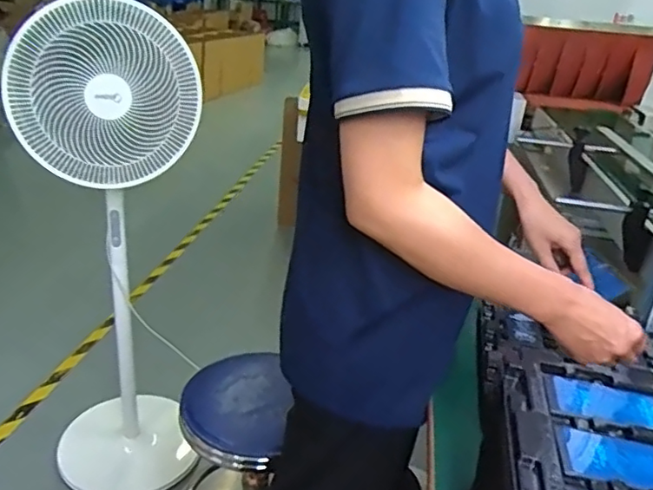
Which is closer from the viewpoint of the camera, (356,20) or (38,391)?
(356,20)

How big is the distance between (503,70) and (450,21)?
111mm

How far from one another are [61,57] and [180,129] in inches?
9.85

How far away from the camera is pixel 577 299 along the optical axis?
611 millimetres

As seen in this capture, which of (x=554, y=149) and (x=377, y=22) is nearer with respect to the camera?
(x=377, y=22)

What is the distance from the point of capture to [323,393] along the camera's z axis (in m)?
0.671

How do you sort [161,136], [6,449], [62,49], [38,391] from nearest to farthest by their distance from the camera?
1. [62,49]
2. [161,136]
3. [6,449]
4. [38,391]

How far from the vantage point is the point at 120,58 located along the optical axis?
1135 millimetres

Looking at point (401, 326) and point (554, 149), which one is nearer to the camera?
point (401, 326)

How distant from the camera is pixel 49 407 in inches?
62.06

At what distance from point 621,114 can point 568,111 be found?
20.2cm

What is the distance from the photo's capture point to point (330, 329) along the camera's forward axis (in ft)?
2.210

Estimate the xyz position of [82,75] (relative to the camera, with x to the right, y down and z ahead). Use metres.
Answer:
(-0.470, -0.329, 1.094)

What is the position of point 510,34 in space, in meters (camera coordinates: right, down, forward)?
(0.197, -0.227, 0.632)

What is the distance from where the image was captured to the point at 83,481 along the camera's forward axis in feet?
4.567

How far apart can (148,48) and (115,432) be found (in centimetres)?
99.4

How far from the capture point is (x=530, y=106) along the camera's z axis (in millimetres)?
2355

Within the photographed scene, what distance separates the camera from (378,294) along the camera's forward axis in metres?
0.633

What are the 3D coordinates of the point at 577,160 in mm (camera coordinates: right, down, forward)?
(627, -214, 1491)

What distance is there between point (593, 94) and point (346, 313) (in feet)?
7.323

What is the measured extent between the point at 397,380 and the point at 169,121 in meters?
0.749

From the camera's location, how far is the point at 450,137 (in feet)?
2.020

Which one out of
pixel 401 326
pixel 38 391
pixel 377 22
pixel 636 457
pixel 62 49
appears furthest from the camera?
pixel 38 391
